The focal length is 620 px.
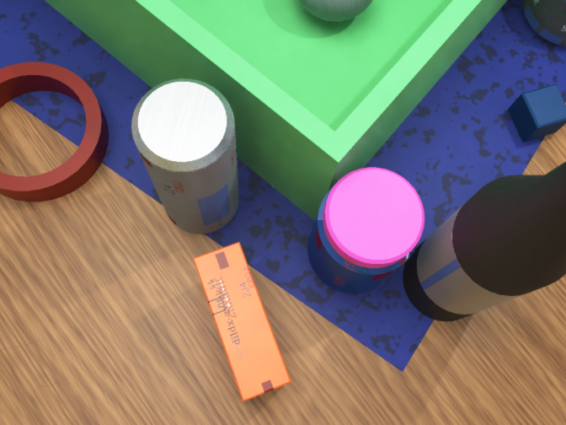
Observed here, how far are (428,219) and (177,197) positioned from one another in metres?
0.19

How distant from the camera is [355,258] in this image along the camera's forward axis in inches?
13.78

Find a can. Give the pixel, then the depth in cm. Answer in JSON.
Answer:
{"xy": [189, 153], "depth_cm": 32.0}

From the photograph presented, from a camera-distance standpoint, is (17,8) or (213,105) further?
(17,8)

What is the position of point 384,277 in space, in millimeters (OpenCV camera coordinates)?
(63, 40, 386)

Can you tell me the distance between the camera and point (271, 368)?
35.0 cm

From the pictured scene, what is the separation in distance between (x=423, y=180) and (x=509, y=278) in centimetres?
17.5

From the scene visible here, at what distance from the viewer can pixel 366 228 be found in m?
0.35

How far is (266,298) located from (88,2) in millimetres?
231

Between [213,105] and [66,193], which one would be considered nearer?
[213,105]

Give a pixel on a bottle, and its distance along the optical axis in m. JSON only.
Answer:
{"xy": [530, 227], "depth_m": 0.274}

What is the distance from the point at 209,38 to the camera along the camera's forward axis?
1.166 ft

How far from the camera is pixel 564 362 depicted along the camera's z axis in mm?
433

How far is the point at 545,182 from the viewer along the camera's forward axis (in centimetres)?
26.0

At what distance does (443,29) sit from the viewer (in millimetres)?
365

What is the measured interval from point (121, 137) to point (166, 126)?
152 mm

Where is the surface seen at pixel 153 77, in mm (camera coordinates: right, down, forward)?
(-92, -97, 452)

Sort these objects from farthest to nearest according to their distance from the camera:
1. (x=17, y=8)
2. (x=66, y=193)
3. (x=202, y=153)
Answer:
1. (x=17, y=8)
2. (x=66, y=193)
3. (x=202, y=153)

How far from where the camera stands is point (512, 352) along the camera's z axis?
17.05 inches
